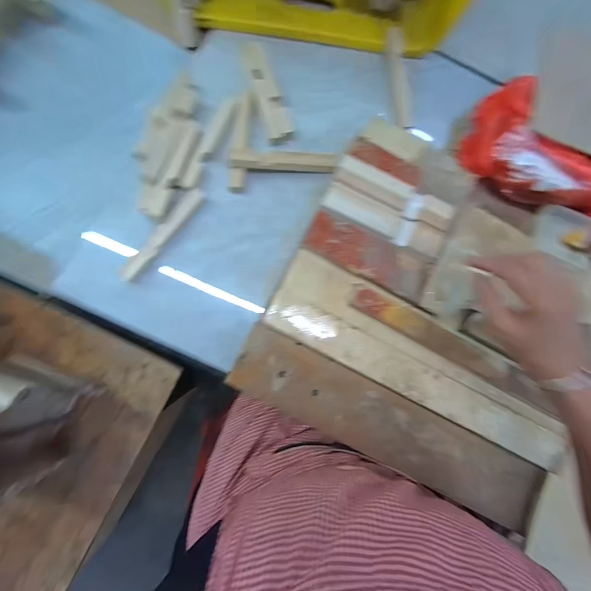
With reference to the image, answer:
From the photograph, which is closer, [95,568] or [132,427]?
[132,427]

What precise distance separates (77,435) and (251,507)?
50.9 cm

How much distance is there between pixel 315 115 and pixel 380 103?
0.10 metres

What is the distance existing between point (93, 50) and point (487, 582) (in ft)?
2.30

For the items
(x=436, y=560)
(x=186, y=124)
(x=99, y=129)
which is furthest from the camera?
(x=99, y=129)

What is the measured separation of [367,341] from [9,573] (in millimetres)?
775

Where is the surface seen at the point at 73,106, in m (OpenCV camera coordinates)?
(-0.323, -0.274, 0.423)

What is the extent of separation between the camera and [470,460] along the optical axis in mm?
374

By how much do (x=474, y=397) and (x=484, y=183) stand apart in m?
0.28

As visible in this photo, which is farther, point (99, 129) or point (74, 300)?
point (99, 129)

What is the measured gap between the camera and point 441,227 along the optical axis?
351 mm

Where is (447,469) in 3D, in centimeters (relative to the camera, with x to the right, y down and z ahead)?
(19.5, 22.3, 37.3)

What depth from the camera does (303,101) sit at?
1.465 feet

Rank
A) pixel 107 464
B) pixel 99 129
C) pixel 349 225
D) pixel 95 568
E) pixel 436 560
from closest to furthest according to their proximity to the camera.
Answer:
pixel 436 560, pixel 349 225, pixel 99 129, pixel 107 464, pixel 95 568

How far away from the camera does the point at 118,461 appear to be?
56.7 cm

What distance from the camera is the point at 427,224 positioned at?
0.35 meters

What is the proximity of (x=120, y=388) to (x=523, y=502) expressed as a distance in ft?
2.21

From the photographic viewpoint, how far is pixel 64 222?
376 millimetres

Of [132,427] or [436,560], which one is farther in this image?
[132,427]

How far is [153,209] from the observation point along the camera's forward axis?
36.7 centimetres

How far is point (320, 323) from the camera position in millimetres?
359

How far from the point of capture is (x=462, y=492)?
368mm

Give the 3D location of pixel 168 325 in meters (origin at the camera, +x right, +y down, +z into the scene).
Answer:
(-0.172, 0.040, 0.392)
